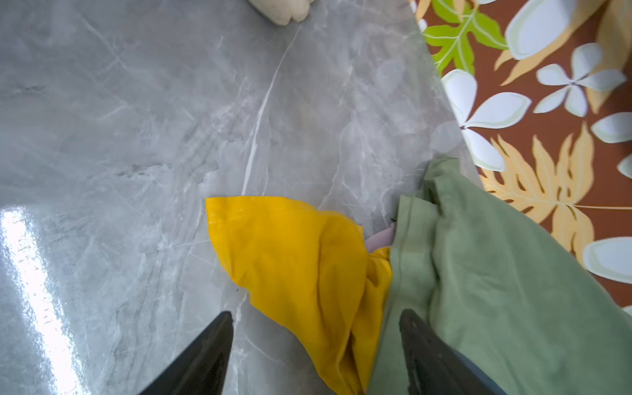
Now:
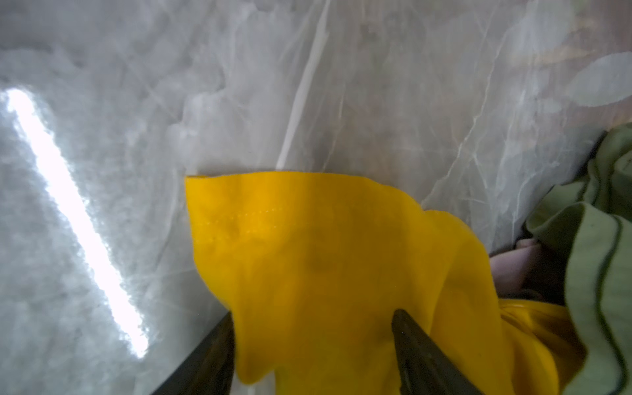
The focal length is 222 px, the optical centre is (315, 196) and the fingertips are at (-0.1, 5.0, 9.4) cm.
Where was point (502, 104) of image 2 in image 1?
[352, 158]
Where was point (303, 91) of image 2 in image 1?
[249, 166]
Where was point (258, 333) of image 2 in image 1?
[238, 259]
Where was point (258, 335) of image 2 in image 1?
[238, 260]
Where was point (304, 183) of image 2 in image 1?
[253, 199]
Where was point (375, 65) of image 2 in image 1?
[280, 152]
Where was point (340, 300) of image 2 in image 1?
[274, 244]
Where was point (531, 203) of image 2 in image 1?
[392, 204]
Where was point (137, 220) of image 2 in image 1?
[186, 220]
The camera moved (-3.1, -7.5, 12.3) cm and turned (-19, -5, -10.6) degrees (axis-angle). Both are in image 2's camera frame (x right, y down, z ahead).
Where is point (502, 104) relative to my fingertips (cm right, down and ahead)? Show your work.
Same point in image 1: (352, 158)
Lens distortion: small
Corrected for the turn = (352, 158) rotated by (19, 5, 10.6) degrees = (393, 84)
Parallax in x = 393 − 502 = -109 px
Pixels from centre = 393 − 315 = 78 px
Depth = (focal length × move right − pixels from centre × move ahead) / parallax = (222 × (-3.1) − 78 × 12.3) / (-109) = (-688.2 − 959.4) / (-109) = -1647.6 / (-109) = 15.1 cm
Right of the camera ≈ 12.8 cm
Down from the camera ≈ -5.9 cm
Offset = (right, down, depth) − fingertips = (12.8, -5.9, 15.1) − (-0.1, 5.0, 9.4) = (12.9, -10.9, 5.7) cm
Would the fingertips close on that exact spot? no
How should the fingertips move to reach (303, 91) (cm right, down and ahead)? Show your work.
Same point in image 1: (249, 166)
Lens distortion: small
Corrected for the turn = (249, 166) rotated by (19, 5, 10.6) degrees = (278, 75)
Parallax in x = 278 − 303 = -25 px
Pixels from centre = 278 − 315 = -37 px
Depth = (focal length × move right − pixels from centre × move ahead) / parallax = (222 × (-3.1) − (-37) × 12.3) / (-25) = (-688.2 − (-455.1)) / (-25) = -233.1 / (-25) = 9.3 cm
Right of the camera ≈ -0.5 cm
Down from the camera ≈ -4.1 cm
Offset = (right, down, depth) − fingertips = (-0.5, -4.1, 9.3) − (-0.1, 5.0, 9.4) = (-0.4, -9.1, -0.1) cm
Would the fingertips close on that exact spot? no
